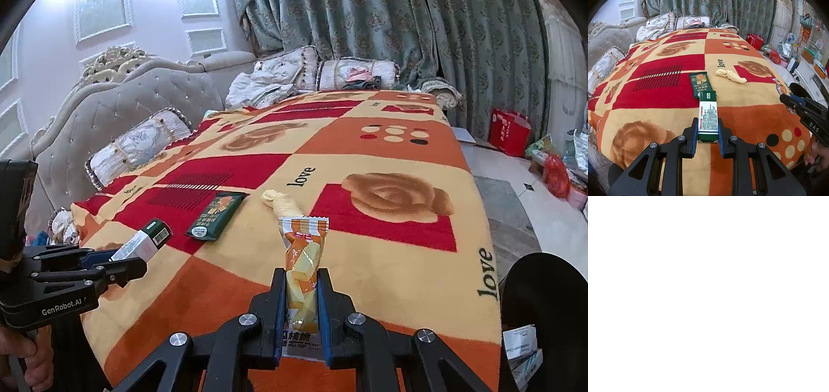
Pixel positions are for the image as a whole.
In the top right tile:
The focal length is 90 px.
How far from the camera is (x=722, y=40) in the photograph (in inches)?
20.08

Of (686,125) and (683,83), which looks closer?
(686,125)

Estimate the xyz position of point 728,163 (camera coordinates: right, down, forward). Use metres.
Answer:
(0.036, 0.108, 0.123)

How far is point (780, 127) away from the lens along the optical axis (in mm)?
157

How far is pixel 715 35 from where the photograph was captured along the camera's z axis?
1.951 ft

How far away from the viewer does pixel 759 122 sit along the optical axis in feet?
0.56

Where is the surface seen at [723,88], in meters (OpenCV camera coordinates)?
(0.042, -0.025, 0.231)

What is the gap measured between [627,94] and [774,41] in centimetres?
265.6

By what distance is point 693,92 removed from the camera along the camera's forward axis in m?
0.21

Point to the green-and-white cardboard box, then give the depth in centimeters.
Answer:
(708, 116), 11.1 centimeters

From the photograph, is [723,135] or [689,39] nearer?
[723,135]

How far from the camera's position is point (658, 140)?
0.476ft

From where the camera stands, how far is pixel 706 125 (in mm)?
104

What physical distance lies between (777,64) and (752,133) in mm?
2025

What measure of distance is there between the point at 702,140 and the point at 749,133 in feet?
0.36

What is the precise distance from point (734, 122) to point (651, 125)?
0.558ft

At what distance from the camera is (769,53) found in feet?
4.79

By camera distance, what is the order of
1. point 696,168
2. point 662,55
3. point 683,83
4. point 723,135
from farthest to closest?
1. point 662,55
2. point 683,83
3. point 696,168
4. point 723,135
